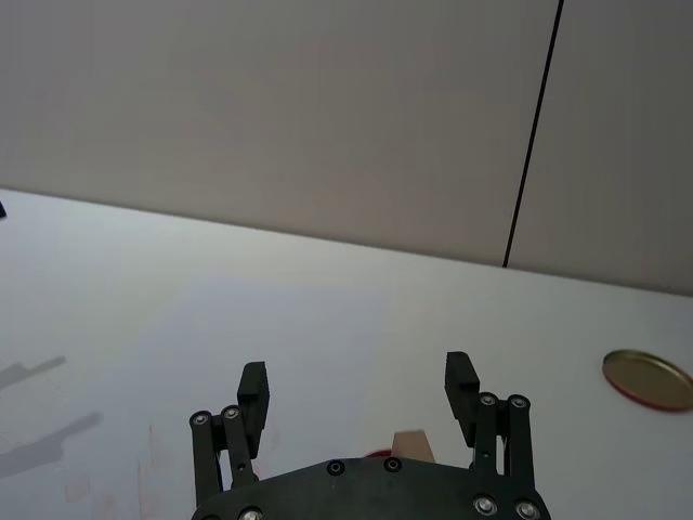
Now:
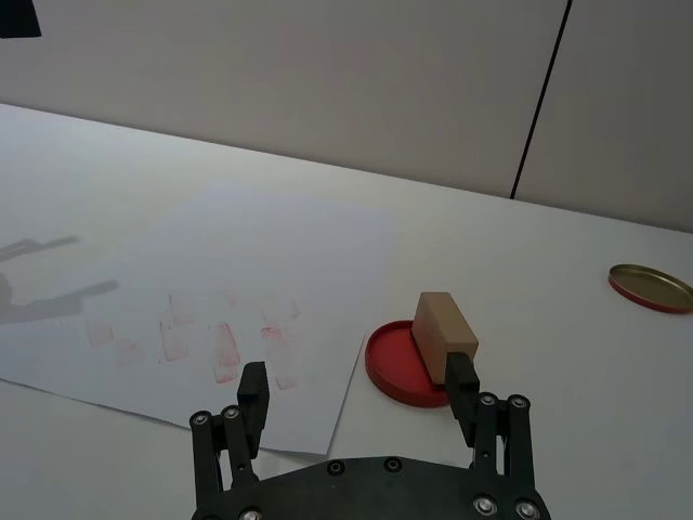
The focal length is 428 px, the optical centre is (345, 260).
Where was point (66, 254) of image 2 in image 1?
[53, 380]
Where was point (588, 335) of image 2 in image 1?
[579, 449]
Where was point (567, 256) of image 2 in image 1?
[560, 340]
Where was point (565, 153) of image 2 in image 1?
[555, 222]
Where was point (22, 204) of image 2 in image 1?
[15, 318]
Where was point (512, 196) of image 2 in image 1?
[505, 264]
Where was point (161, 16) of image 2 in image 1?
[150, 107]
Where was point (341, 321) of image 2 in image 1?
[321, 448]
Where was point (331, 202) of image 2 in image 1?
[320, 288]
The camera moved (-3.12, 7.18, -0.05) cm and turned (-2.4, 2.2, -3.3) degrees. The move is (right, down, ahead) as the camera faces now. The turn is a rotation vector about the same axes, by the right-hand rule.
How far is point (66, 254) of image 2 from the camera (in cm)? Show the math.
In image 1: (53, 380)
Lens distortion: small
Without the rotation = (53, 380) rotated by (2.4, -2.2, 3.3) degrees = (25, 346)
Disparity in y = 346 - 254 = 92 px
Pixels from centre = 346 - 260 = 86 px
Depth = (focal length * move down - pixels from centre * move ahead) / disparity = (428 * 7.18 - 86 * (-0.05)) / 92 = (3073.04 - (-4.3)) / 92 = 3077.34 / 92 = 33.4 cm
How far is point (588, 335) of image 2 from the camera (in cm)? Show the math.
In image 1: (579, 449)
Lens distortion: small
Without the rotation = (579, 449) rotated by (2.4, -2.2, 3.3) degrees = (544, 437)
Disparity in y = 437 - 335 = 102 px
Pixels from centre = 437 - 260 = 177 px
Depth = (focal length * move down - pixels from centre * move ahead) / disparity = (428 * 7.18 - 177 * (-0.05)) / 102 = (3073.04 - (-8.85)) / 102 = 3081.89 / 102 = 30.2 cm
